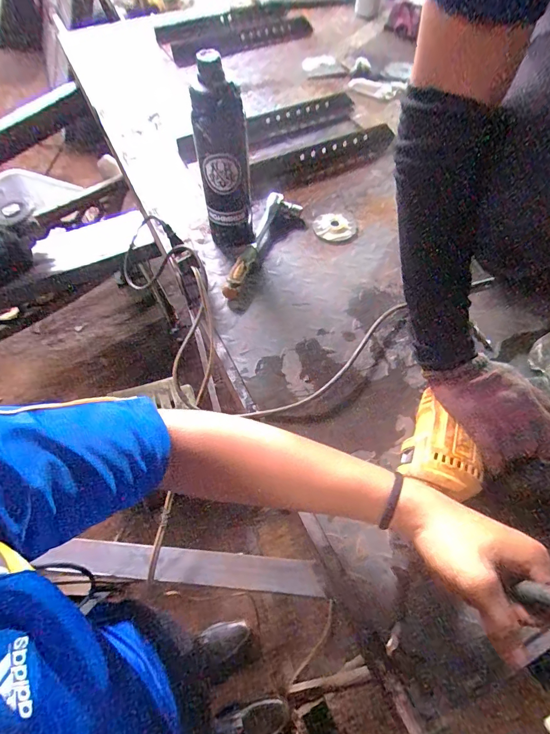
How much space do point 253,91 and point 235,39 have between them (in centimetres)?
41.0

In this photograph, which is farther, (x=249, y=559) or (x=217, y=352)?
(x=217, y=352)

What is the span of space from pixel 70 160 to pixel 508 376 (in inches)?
93.20

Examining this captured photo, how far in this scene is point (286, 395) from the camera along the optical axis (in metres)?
0.520

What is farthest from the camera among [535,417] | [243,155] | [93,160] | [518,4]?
[93,160]

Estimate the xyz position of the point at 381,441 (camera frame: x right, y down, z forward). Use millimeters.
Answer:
(137, 96, 492)

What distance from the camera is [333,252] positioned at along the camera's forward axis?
2.233 ft

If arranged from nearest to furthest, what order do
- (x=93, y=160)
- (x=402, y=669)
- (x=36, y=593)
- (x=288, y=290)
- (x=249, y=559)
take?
(x=36, y=593) → (x=402, y=669) → (x=249, y=559) → (x=288, y=290) → (x=93, y=160)

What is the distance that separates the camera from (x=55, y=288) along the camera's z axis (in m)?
0.836

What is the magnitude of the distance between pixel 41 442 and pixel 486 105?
0.448 metres

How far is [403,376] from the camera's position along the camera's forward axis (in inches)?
21.36

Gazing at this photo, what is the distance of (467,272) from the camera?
443 mm

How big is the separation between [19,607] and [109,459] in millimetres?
102

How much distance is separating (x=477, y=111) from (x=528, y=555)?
1.212 ft

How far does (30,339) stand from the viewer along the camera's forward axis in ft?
5.970

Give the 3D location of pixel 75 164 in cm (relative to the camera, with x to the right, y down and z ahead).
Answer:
(-107.5, -109.0, 204.6)

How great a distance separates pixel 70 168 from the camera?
2070mm

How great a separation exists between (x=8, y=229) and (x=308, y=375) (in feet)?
2.098

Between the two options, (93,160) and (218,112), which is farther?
(93,160)

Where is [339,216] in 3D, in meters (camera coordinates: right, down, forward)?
(0.123, -0.286, 0.724)

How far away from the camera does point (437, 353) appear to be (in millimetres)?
471

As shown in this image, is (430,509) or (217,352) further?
(217,352)

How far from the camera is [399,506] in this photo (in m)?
0.326
